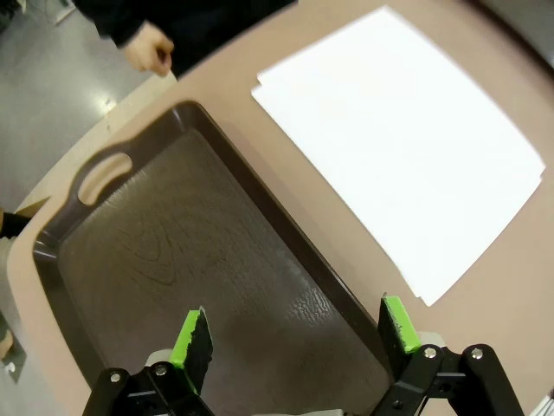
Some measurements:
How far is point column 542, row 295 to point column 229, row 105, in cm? 42.0 centimetres
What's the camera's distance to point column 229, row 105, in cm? 33.6 centimetres
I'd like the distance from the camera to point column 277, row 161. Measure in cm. 31.6 centimetres
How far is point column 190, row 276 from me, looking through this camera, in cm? 30.1 centimetres
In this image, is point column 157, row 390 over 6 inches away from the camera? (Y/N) N
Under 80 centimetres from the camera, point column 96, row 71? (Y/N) N
